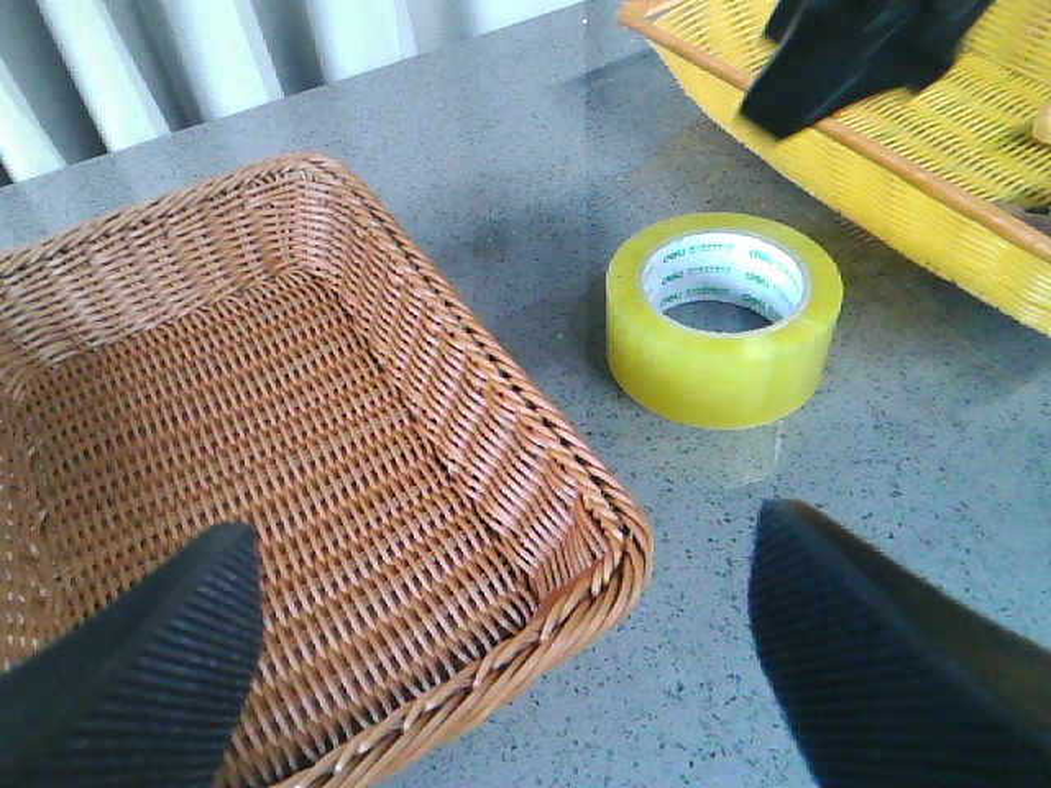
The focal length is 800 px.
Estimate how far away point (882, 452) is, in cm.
36.7
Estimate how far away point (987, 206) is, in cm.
36.5
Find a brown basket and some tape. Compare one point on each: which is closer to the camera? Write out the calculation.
Brown basket: at (235, 348), depth ≈ 42.8 cm
Tape: at (702, 378), depth ≈ 36.7 cm
Comparison: 36.7 < 42.8
Closer: tape
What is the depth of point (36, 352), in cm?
42.9
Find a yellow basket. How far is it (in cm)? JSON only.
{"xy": [913, 164], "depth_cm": 39.2}
